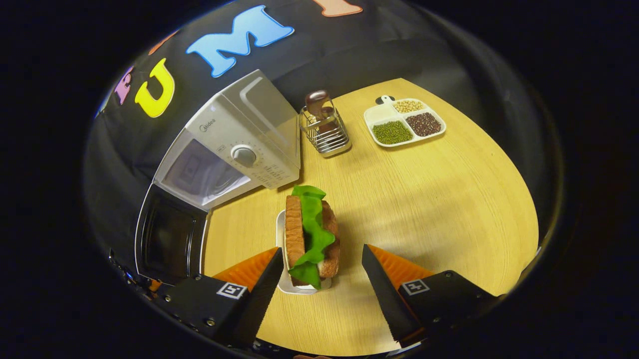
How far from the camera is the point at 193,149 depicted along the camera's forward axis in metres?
0.25

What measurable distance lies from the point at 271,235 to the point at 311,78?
0.53 metres

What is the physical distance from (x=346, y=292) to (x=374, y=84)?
2.121 ft

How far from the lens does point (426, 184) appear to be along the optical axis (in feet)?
0.68

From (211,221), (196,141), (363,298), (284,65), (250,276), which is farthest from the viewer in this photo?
(211,221)

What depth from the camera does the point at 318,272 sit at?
0.393 ft

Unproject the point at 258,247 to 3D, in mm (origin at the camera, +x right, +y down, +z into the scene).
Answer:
(-132, 157, 296)

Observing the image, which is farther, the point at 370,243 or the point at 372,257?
the point at 370,243

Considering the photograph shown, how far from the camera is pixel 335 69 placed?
39.2 cm

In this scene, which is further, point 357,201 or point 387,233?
point 357,201

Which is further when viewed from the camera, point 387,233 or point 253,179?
point 253,179

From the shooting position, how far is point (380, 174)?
257 mm

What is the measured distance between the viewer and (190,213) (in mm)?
404

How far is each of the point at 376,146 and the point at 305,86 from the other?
0.35m

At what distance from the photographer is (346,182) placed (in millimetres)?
283

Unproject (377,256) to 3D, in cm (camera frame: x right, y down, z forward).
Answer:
(4.7, 6.9, 11.3)

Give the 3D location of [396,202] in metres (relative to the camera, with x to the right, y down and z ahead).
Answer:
(0.113, 0.034, 0.218)

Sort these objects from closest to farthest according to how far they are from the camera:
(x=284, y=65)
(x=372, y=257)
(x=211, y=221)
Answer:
(x=372, y=257)
(x=284, y=65)
(x=211, y=221)

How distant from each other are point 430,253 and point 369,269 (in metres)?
0.11

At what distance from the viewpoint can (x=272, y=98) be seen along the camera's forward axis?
33.7 centimetres

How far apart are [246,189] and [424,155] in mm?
416

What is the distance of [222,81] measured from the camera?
35.3cm

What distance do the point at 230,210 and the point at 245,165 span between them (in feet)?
0.84
